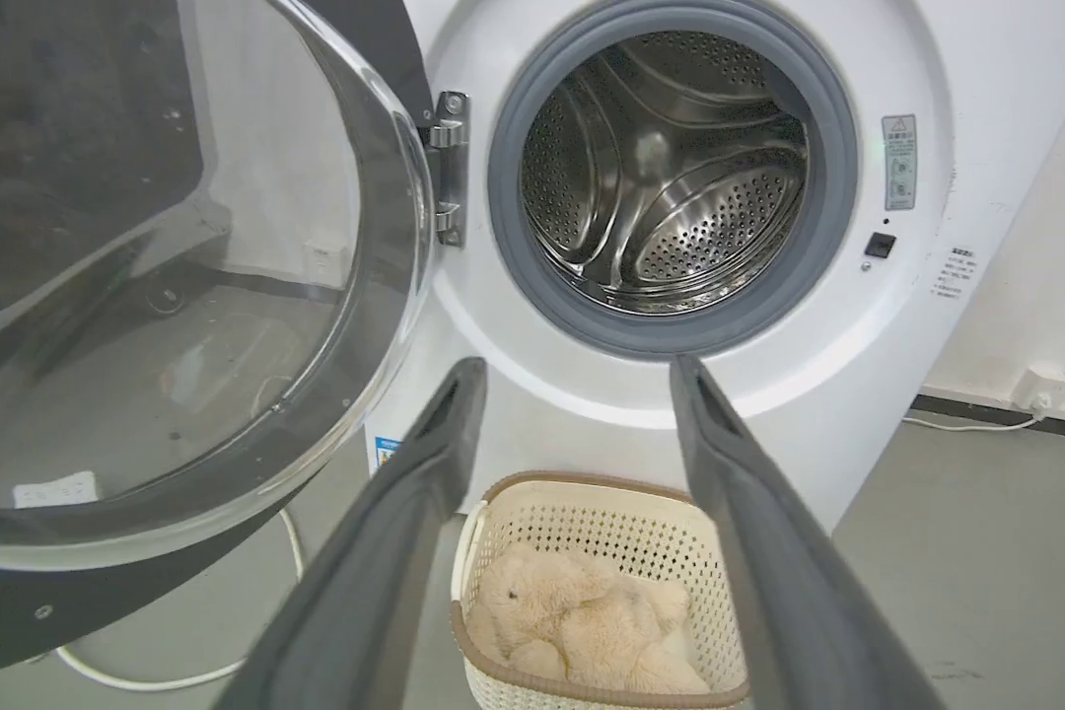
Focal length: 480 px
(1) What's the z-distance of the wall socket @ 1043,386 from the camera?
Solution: 102.4 cm.
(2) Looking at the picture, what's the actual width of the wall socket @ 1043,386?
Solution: 10.7 cm.
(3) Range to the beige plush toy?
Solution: 47.2 cm.
